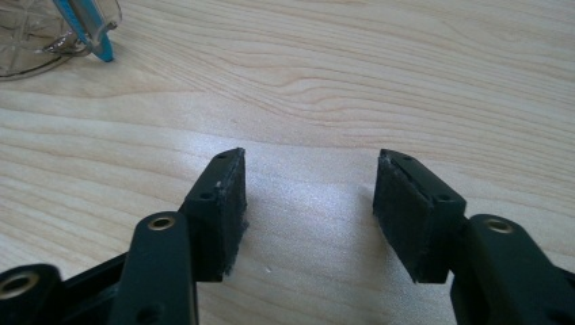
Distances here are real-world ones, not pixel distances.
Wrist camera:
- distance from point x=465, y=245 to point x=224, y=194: 5.6 centimeters
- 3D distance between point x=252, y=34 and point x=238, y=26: 1.1 centimeters
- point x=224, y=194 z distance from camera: 7.2 centimeters
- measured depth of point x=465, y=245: 6.4 centimeters
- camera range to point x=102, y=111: 13.1 centimeters
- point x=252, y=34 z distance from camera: 15.7 centimeters
